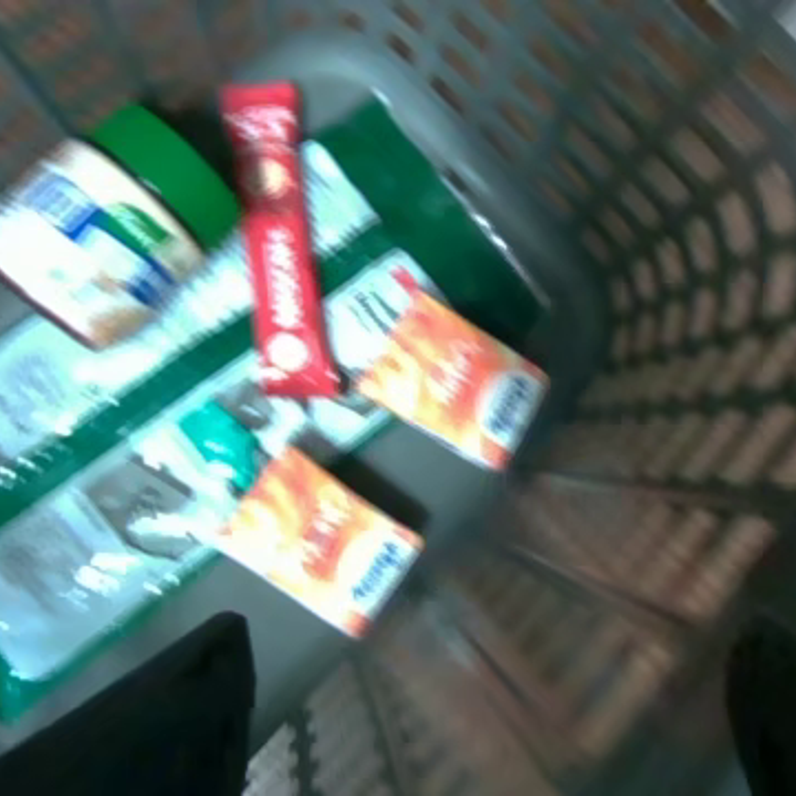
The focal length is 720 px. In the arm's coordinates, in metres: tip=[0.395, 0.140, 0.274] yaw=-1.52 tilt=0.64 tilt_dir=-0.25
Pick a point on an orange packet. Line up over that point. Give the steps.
Orange packet: at (452, 383)
Spot straight below the gripper: (369, 550)
Offset right in the image ≈ 0.034 m
Offset up in the image ≈ 0.074 m
Image right, in the arm's axes = (cos(yaw), sin(yaw)) = (cos(-1.52), sin(-1.52)) = (0.051, -0.999)
Image up, in the arm's axes = (-sin(yaw), cos(yaw)) = (0.999, 0.051)
Move = offset right × image right + offset up × image up = 0.034 × (0.051, -0.999) + 0.074 × (0.999, 0.051) = (0.076, -0.030) m
New position = tip + move = (0.395, 0.140) + (0.076, -0.030) = (0.471, 0.110) m
Distance to move = √(0.076² + (-0.030)²) = 0.082 m
Lined up to begin with (within 0.02 m)? 0.082 ≥ 0.02, so no
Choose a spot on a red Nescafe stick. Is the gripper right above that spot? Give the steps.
Red Nescafe stick: at (262, 107)
Spot straight below the gripper: (369, 550)
Offset right in the image ≈ -0.058 m
Offset up in the image ≈ 0.208 m
Image right, in the arm's axes = (cos(yaw), sin(yaw)) = (cos(-1.52), sin(-1.52)) = (0.051, -0.999)
Image up, in the arm's axes = (-sin(yaw), cos(yaw)) = (0.999, 0.051)
Move = offset right × image right + offset up × image up = -0.058 × (0.051, -0.999) + 0.208 × (0.999, 0.051) = (0.205, 0.069) m
New position = tip + move = (0.395, 0.140) + (0.205, 0.069) = (0.600, 0.209) m
Distance to move = √(0.205² + 0.069²) = 0.216 m
Lined up (within 0.02 m)? 0.216 ≥ 0.02, so no
